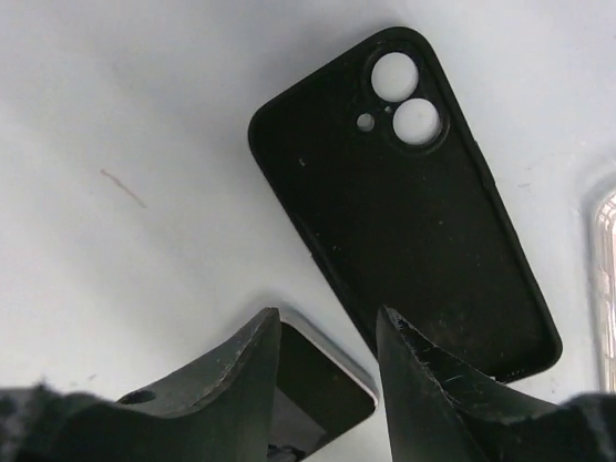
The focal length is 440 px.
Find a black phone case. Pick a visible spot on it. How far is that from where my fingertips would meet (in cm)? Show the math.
Where the fingertips would meet: pixel (321, 313), depth ≈ 14.9 cm
Black phone case: pixel (406, 227), depth ≈ 17.6 cm
Forward = object depth − fingertip depth = 17.6 − 14.9 = 2.7 cm
Right of the fingertips ≈ 3.4 cm
Down from the fingertips ≈ -3.1 cm
Total distance = √(forward² + right² + down²) = √(2.7² + 3.4² + (-3.1)²) = 5.3 cm
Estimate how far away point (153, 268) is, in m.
0.216
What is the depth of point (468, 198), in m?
0.167
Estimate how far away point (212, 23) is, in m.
0.165
